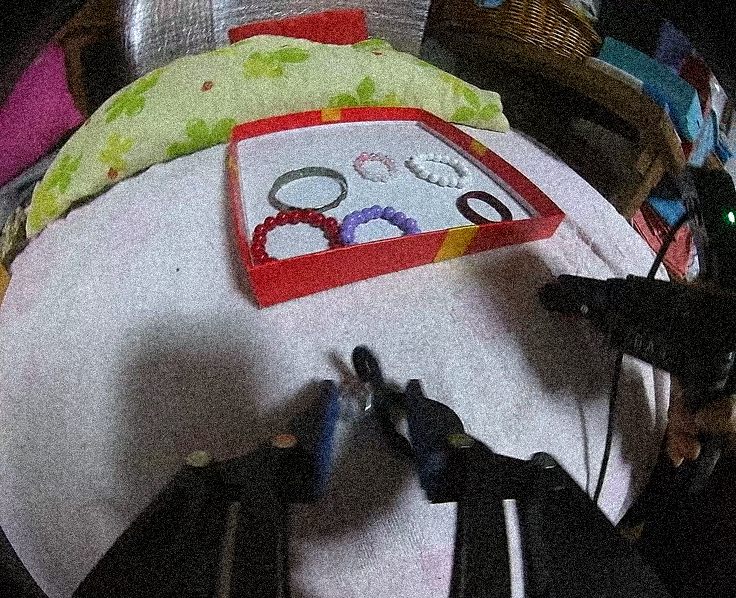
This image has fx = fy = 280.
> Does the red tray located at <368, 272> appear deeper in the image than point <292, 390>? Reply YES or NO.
YES
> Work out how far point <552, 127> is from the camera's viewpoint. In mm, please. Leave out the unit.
616
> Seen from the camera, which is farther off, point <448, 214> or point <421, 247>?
point <448, 214>
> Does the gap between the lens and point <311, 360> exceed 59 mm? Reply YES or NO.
YES
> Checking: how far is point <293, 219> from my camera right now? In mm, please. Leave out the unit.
183
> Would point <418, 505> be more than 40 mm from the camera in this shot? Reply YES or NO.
YES
